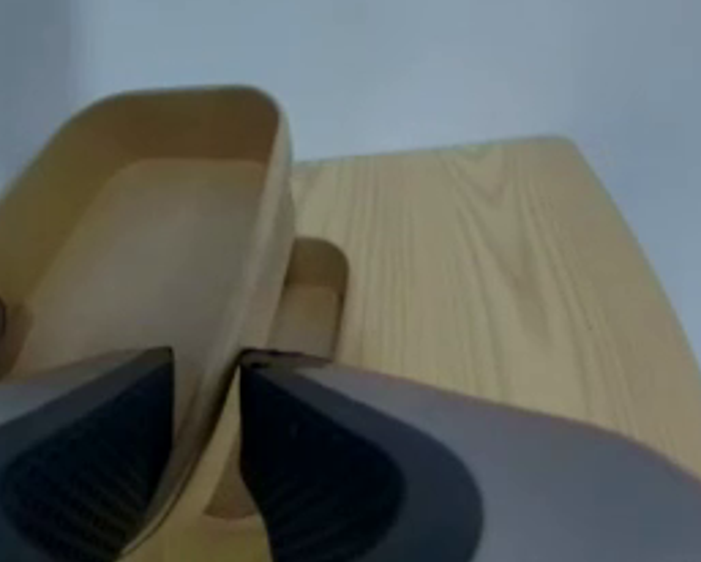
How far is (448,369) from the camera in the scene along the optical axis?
0.786ft

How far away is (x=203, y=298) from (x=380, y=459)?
96 millimetres

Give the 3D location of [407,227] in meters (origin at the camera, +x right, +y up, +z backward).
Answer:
(0.043, 0.038, -0.318)

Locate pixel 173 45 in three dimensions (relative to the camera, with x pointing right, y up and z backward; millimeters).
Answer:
(-154, 213, -308)

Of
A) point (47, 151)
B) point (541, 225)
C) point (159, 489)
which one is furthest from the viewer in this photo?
point (541, 225)

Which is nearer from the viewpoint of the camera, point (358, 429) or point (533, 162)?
point (358, 429)

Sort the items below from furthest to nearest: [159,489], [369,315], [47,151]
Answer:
[369,315] > [47,151] > [159,489]

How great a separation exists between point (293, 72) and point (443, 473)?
0.340 m

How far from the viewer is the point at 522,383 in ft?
0.750

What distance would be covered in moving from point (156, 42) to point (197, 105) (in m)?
0.241

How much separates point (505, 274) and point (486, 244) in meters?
0.029

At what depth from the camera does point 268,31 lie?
0.301 meters

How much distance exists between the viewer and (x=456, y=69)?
325 millimetres

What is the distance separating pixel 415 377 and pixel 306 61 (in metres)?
0.260

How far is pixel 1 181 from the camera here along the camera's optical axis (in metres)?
0.446

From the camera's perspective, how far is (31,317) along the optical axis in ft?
0.442

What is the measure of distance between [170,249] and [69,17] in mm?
338

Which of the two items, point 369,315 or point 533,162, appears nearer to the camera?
point 369,315

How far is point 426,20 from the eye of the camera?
0.968 feet

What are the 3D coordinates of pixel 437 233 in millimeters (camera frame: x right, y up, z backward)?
(63, 33, -309)

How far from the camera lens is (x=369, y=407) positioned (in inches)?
3.39

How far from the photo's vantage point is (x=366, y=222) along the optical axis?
32.7 cm

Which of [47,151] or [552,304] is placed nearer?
[47,151]
